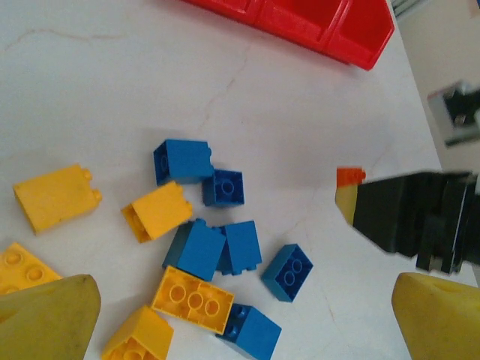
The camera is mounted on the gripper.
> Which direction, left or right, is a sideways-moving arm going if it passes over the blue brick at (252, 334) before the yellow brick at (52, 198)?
left
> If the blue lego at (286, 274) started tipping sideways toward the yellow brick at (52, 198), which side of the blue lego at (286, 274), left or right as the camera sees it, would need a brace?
left
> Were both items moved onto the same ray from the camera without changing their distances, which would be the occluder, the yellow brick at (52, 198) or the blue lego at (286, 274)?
the yellow brick
